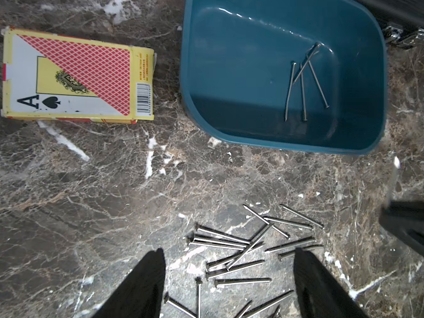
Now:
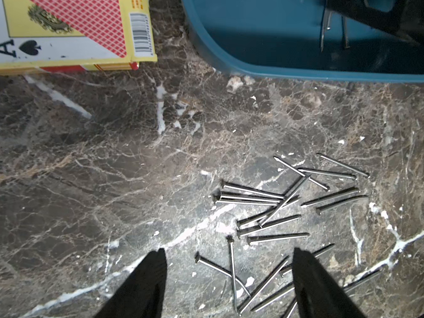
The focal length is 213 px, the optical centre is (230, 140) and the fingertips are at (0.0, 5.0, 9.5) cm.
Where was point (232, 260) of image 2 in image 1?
[199, 302]
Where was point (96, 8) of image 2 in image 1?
[111, 77]
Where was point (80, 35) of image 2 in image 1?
[94, 96]
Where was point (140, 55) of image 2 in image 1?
[140, 115]
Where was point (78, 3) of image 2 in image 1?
[97, 72]
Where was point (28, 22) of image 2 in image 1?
[54, 82]
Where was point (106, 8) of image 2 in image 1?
[118, 77]
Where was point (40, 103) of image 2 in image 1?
[46, 144]
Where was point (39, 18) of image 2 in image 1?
[64, 80]
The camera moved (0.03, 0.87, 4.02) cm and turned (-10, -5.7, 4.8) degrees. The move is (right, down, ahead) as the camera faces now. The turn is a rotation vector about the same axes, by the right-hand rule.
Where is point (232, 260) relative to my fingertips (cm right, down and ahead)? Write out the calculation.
Match in image 1: (199, 302)
Lens distortion: small, but non-square pixels can throw off triangulation
Depth by eye ≈ 20.7 cm
Right of the camera ≈ 0.2 cm
Down from the camera ≈ 11.0 cm
Offset = (right, down, depth) - fingertips = (0.2, 11.0, 20.7) - (0.0, 5.0, 9.5) = (0.2, 6.0, 11.2) cm
Is that point where the fingertips would close? no
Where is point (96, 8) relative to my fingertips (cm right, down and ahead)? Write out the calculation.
Match in image 1: (111, 77)
Lens distortion: small
With the camera's turn undone = (111, 77) rotated by (10, 5.7, -4.8) degrees = (125, 48)
Disparity in y = 48 - 8 = 40 px
Pixels from centre = 48 - 140 = -92 px
Depth = (focal length * move down - pixels from centre * move ahead) / disparity = (213 * 0.87 - (-92) * 4.02) / 40 = (185.31 - (-369.84)) / 40 = 555.15 / 40 = 13.9 cm
Right of the camera ≈ -8.8 cm
Down from the camera ≈ -8.0 cm
Offset = (right, down, depth) - fingertips = (-8.8, -8.0, 13.9) - (0.0, 5.0, 9.5) = (-8.8, -13.0, 4.4) cm
Is that point where the fingertips would close? no
